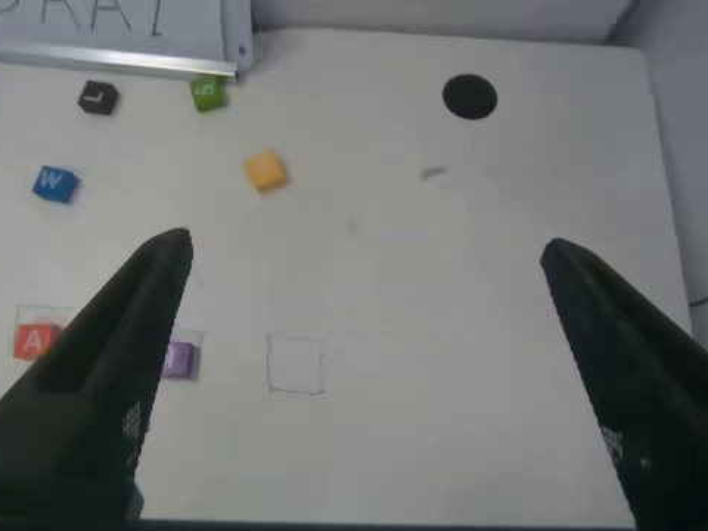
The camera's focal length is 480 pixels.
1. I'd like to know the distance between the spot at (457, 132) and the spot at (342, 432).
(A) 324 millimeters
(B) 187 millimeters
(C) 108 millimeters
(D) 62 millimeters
(A) 324 millimeters
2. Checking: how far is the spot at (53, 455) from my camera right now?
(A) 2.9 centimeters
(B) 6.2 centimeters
(B) 6.2 centimeters
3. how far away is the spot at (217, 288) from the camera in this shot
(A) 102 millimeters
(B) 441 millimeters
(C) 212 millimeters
(B) 441 millimeters
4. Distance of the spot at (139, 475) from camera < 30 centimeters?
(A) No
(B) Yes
(A) No
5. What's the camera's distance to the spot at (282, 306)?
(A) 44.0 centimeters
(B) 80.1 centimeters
(A) 44.0 centimeters
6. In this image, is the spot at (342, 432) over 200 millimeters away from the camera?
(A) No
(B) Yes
(B) Yes
